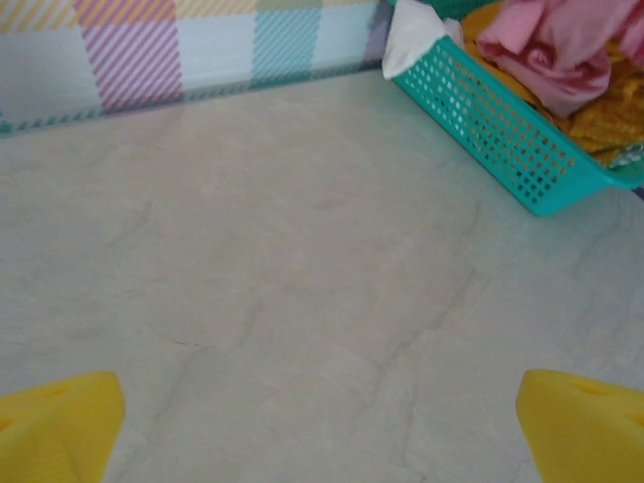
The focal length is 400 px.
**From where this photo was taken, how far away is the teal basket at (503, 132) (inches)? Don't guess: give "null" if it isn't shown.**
roughly 16.9in

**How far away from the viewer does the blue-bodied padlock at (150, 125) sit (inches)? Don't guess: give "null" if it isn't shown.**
null

